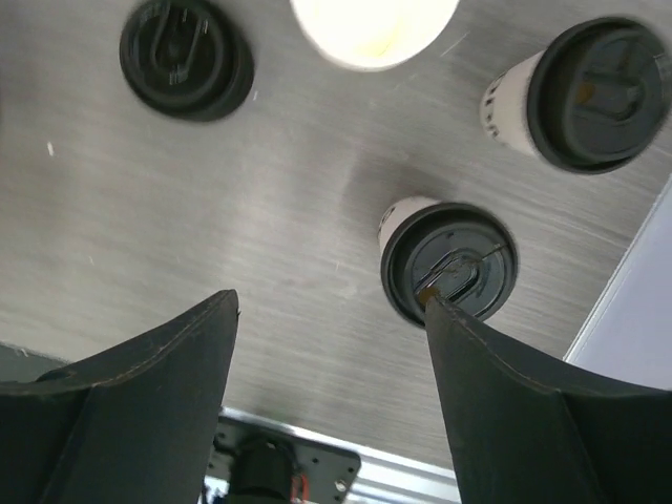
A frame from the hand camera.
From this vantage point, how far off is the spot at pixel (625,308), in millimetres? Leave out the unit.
414
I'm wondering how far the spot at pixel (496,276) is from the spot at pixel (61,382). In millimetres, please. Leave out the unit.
243
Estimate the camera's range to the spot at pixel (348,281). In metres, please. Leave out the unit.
0.384
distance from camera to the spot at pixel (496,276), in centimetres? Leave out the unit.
26.0
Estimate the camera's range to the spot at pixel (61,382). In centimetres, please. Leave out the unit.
6.3
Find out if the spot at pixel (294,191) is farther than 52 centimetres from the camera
No
